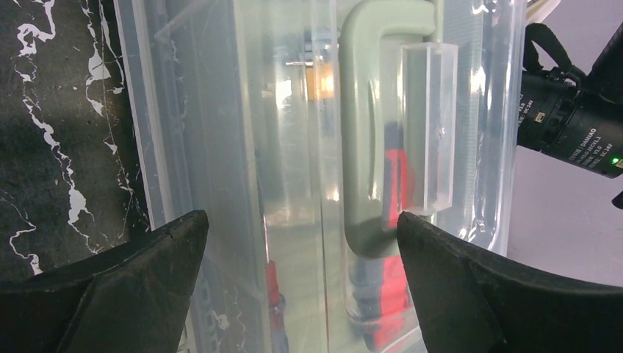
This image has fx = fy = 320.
is the camera less than 7 centimetres away from point (389, 184)
Yes or no?

no

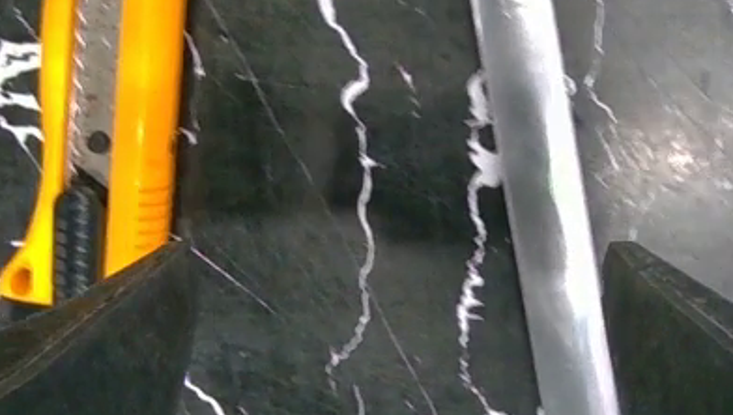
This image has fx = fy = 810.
is the camera less than 11 centimetres away from point (419, 404)
Yes or no?

no

